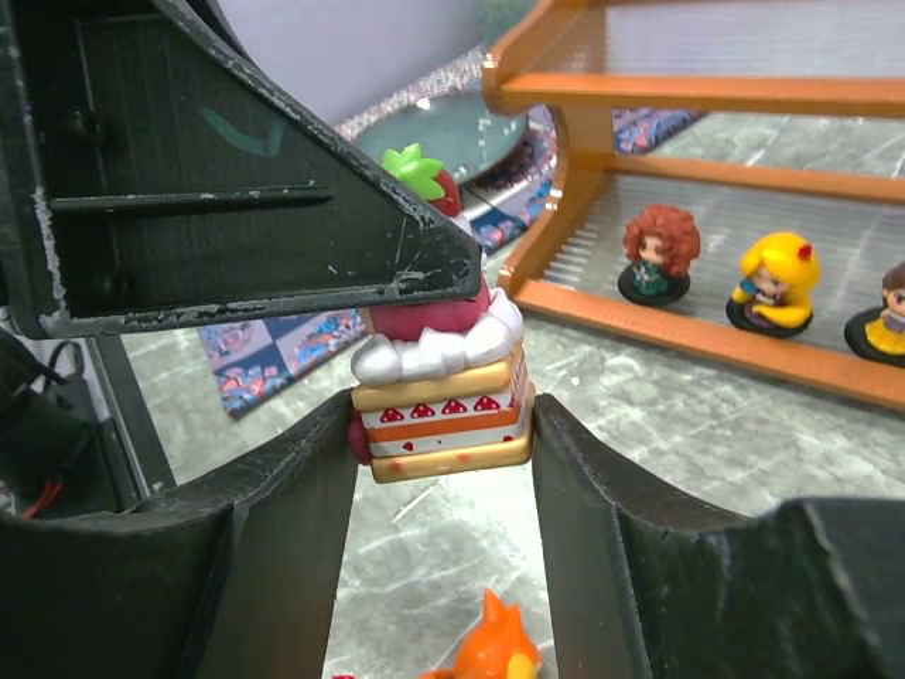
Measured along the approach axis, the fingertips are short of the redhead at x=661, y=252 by 18 centimeters.
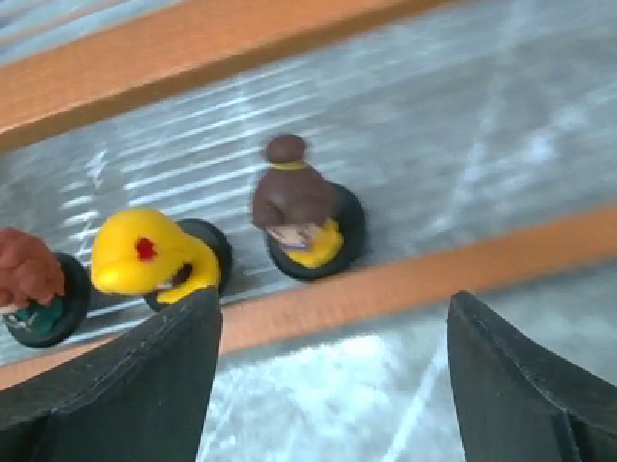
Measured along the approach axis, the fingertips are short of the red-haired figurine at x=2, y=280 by 6 centimeters.
